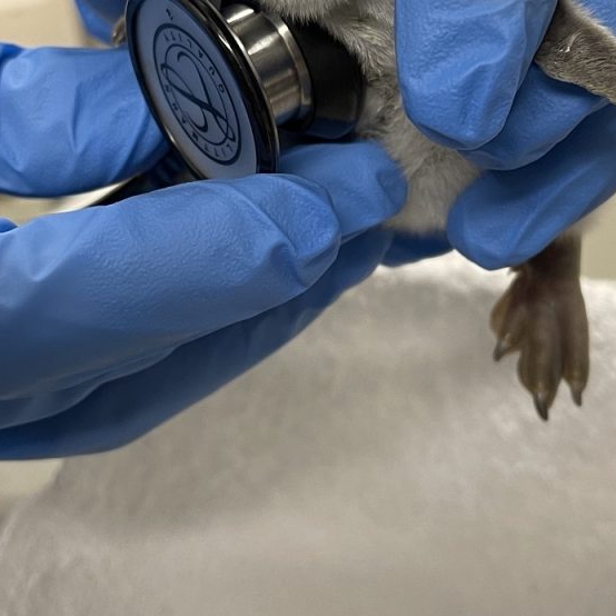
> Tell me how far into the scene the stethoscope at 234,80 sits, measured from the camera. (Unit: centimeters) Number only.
35
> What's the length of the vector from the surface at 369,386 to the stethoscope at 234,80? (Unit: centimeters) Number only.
13
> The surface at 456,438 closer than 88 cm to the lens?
yes
